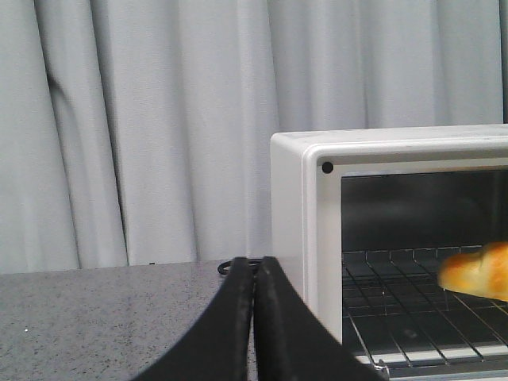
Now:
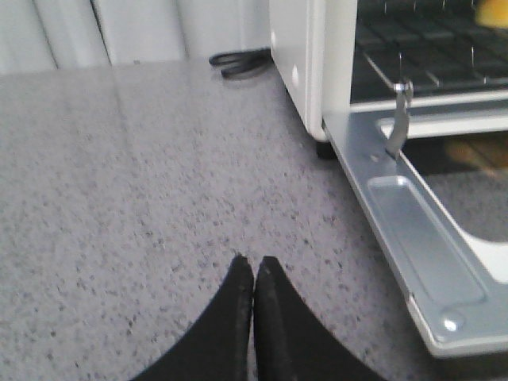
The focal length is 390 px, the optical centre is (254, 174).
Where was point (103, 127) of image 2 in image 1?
[118, 345]
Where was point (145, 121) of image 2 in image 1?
[157, 338]
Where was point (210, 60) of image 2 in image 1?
[218, 268]
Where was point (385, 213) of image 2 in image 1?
out of view
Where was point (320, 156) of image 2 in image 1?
out of view
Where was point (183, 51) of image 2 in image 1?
[195, 254]
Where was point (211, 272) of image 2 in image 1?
out of view
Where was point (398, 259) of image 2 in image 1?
out of view
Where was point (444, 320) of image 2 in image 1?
out of view
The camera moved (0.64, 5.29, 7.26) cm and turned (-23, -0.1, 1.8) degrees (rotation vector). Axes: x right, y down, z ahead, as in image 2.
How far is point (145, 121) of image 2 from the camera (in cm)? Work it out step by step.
In image 1: (157, 338)
Lens distortion: small
With the camera's turn undone = (157, 338) rotated by (23, 0.1, -1.8) degrees = (168, 175)
Parallax in y = 175 - 121 = 54 px
Pixels from centre = 175 - 174 = 1 px
Depth = (focal length * move down - pixels from centre * move ahead) / parallax = (390 * 5.29 - 1 * 7.26) / 54 = (2063.1 - 7.26) / 54 = 2055.84 / 54 = 38.1 cm
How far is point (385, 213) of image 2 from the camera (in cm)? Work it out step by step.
In image 1: out of view, so can't triangulate
Depth by eye ~ 16.9 cm
